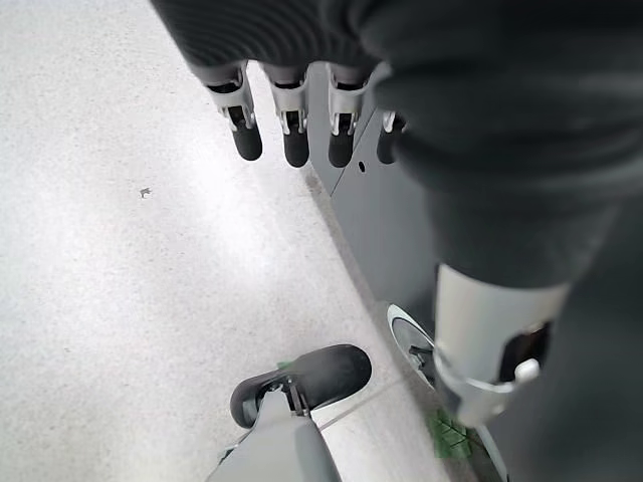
Of the two, the spot at (593, 460) and the spot at (26, 398), the farther is the spot at (26, 398).
From the viewpoint of this photo, the spot at (16, 434) is 37.0 cm away.
Between the spot at (39, 410) and the spot at (619, 116), the one closer to the camera is the spot at (619, 116).
The spot at (11, 341) is at a depth of 39.7 cm.
Measured from the camera, the spot at (265, 203) is 50.5 cm away.
The Euclidean distance from the spot at (593, 460) to the spot at (265, 203) measures 46.2 cm.
In the real scene, the spot at (39, 410) and the spot at (619, 116) are separated by 55.8 cm, point to point.
